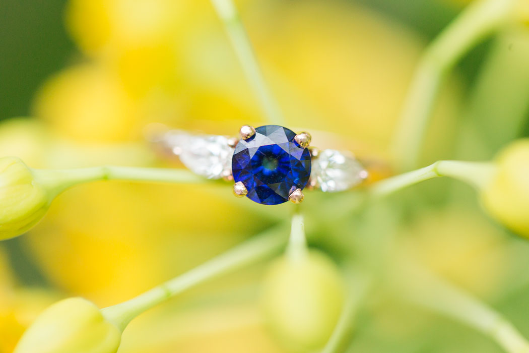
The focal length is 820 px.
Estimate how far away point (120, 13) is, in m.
0.10
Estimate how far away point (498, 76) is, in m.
0.10
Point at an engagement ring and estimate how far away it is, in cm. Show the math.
Position in the image: (265, 163)
Endpoints: (152, 140), (365, 177)
Size in pixels = sqrt((365 - 152)^2 + (177 - 140)^2) = 216 px
True size ≈ 1.7 cm
Depth = focal length * true size / size in pixels = 820 * 1.7 / 216 = 6.5 cm
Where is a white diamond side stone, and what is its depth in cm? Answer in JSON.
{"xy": [337, 171], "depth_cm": 7.0}
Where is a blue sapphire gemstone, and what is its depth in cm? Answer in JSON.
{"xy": [271, 165], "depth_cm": 6.6}
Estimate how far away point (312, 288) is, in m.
0.07
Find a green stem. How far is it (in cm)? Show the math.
Position in the image: (198, 276)
Endpoints: (108, 318), (284, 236)
Size in pixels = sqrt((284 - 108)^2 + (318 - 236)^2) = 194 px
True size ≈ 1.6 cm
Depth = focal length * true size / size in pixels = 820 * 1.6 / 194 = 6.8 cm
